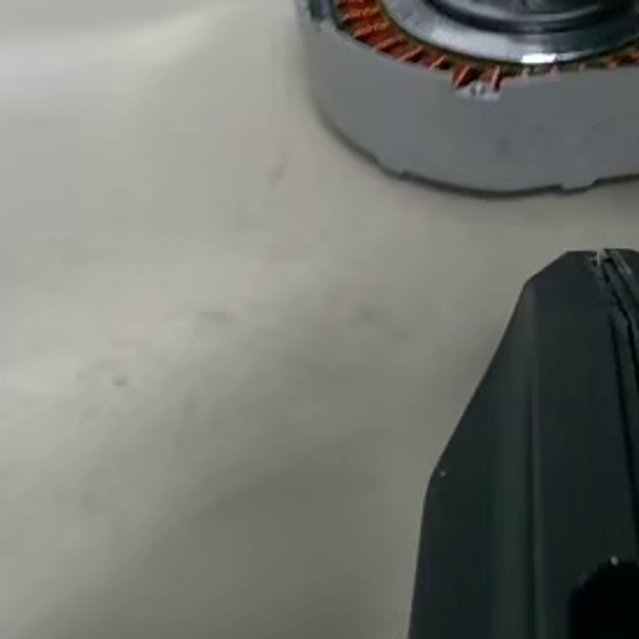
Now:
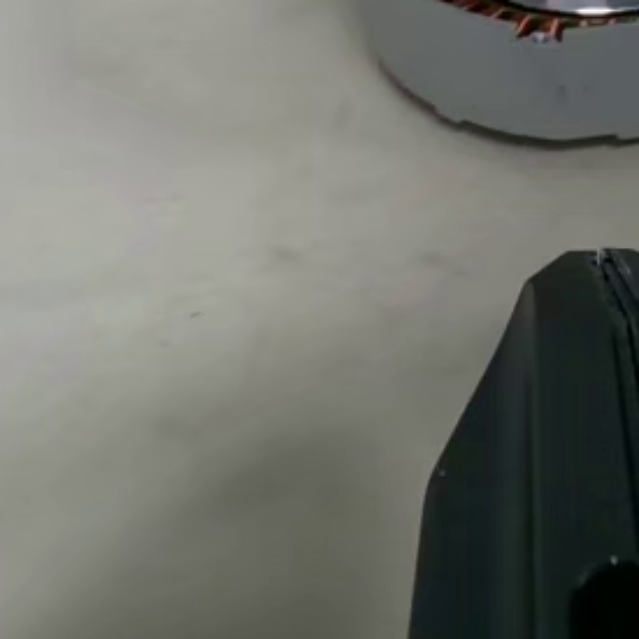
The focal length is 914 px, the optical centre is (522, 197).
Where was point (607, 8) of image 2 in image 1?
[549, 56]
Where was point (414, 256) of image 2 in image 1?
[353, 314]
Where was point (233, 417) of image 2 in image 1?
[158, 489]
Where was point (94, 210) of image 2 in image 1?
[16, 271]
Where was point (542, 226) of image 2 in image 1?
[486, 279]
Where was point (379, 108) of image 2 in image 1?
[320, 159]
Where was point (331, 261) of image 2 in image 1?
[266, 320]
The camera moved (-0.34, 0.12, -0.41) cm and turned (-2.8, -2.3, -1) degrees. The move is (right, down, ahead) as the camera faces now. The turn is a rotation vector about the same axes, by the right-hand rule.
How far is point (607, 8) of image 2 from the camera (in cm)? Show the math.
Match in image 1: (549, 56)
Lens distortion: small
Without the rotation = (549, 56) rotated by (2.8, 2.3, 1) degrees = (589, 10)
Disparity in x = 589 − 607 = -18 px
Pixels from centre = 589 − 522 = 67 px
Depth = (focal length × move right − pixels from centre × move ahead) ÷ disparity = (914 × (-0.34) − 67 × (-0.41)) ÷ (-18) = (-310.76 − (-27.47)) ÷ (-18) = -283.29 ÷ (-18) = 15.7 cm
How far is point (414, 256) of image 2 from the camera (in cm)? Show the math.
Match in image 1: (353, 314)
Lens distortion: small
Without the rotation = (353, 314) rotated by (2.8, 2.3, 1) degrees = (390, 266)
Disparity in x = 390 − 414 = -24 px
Pixels from centre = 390 − 522 = -132 px
Depth = (focal length × move right − pixels from centre × move ahead) ÷ disparity = (914 × (-0.34) − (-132) × (-0.41)) ÷ (-24) = (-310.76 − 54.12) ÷ (-24) = -364.88 ÷ (-24) = 15.2 cm
